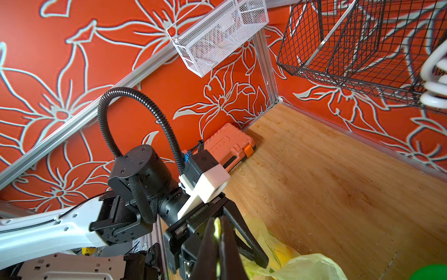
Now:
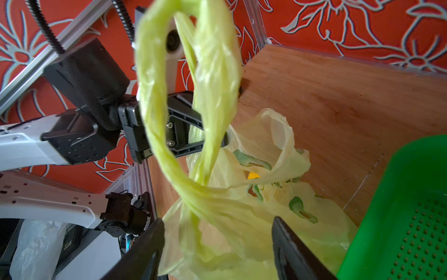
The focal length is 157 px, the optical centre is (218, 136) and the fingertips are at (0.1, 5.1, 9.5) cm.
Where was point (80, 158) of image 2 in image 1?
[119, 242]
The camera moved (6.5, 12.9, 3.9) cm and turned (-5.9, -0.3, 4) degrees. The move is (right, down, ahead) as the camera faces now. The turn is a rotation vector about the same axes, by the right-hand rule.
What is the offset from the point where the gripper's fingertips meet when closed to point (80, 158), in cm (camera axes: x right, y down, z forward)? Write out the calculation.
Match in image 1: (119, 242)
Lens distortion: small, but non-square pixels can throw off triangulation
Depth ≈ 24.4 cm
Right of the camera ≈ -21.6 cm
Down from the camera ≈ 3.2 cm
Offset = (right, down, depth) − fingertips = (-21.6, 3.2, 24.4) − (0.1, 5.1, 9.5) = (-21.7, -1.9, 14.9) cm
Between the fingers? no
